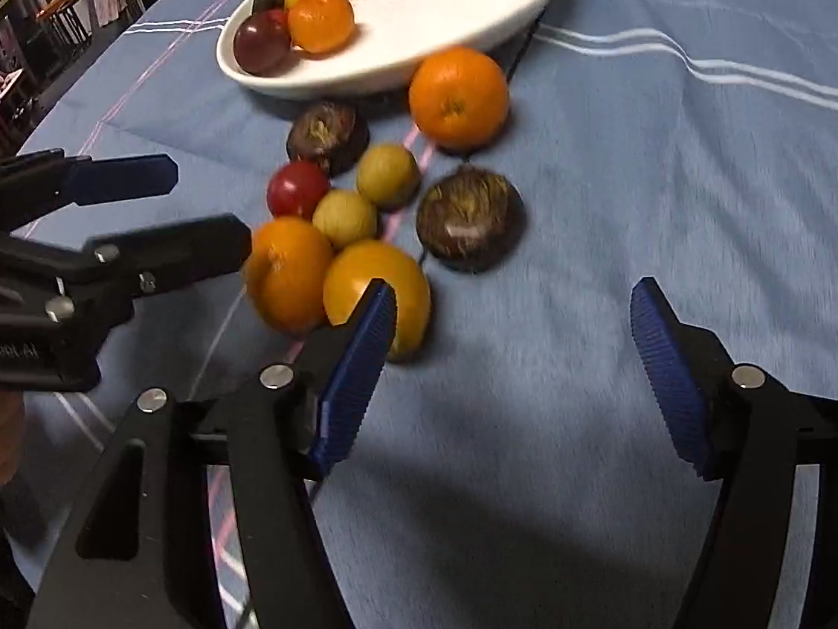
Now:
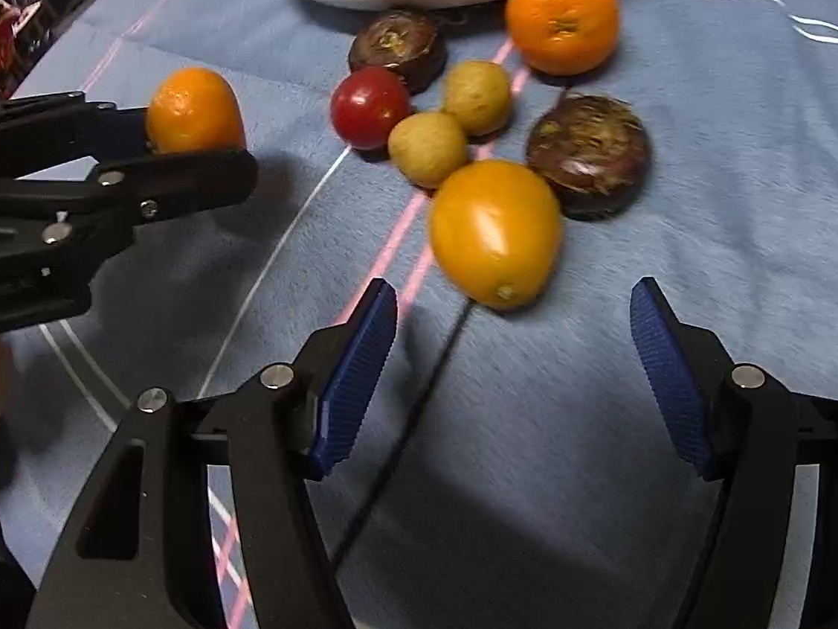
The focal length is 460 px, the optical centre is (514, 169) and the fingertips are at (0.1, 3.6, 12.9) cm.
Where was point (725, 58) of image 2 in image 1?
[614, 114]
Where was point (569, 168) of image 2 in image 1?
[442, 234]
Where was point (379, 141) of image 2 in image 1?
[307, 220]
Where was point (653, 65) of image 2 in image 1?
[545, 130]
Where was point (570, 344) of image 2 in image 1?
[459, 382]
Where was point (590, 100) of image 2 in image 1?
[472, 171]
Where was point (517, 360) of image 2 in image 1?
[413, 399]
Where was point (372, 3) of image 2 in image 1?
[305, 94]
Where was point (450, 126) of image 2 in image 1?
[360, 203]
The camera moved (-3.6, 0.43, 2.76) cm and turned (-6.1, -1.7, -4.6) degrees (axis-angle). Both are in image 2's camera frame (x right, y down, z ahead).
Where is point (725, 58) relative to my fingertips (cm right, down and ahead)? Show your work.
Match in image 1: (614, 114)
Lens distortion: too large to triangulate
Estimated depth ≈ 18.4 cm
Right of the camera ≈ 9.3 cm
Down from the camera ≈ -4.9 cm
Offset = (right, down, depth) − fingertips = (9.3, -4.9, 18.4) − (0.1, 3.6, 12.9) = (9.2, -8.5, 5.5) cm
If I closed now, would that point be between the fingertips? no
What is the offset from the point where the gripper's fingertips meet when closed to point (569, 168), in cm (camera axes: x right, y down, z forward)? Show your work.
Match in image 1: (442, 234)
Lens distortion: small
Without the rotation = (442, 234) rotated by (6.1, 1.7, 4.6) degrees = (454, 179)
Shift in x = 454 − 569 = -115 px
Pixels from centre = 454 − 514 = -60 px
Depth = (focal length × move right − pixels from centre × move ahead) / shift = (460 × (-3.6) − (-60) × 2.76) / (-115) = (-1656 − (-165.6)) / (-115) = -1490.4 / (-115) = 13.0 cm
Right of the camera = (x − centre x) × depth / focal length = (569 − 514) × 13.0 / 460 = 1.6 cm
Down from the camera = (y − centre y) × depth / focal length = (168 − 169) × 13.0 / 460 = 0.0 cm
Offset = (right, down, depth) − fingertips = (1.6, 0.0, 13.0) − (0.1, 3.6, 12.9) = (1.5, -3.6, 0.1) cm
If I closed now, would that point be between the fingertips? no
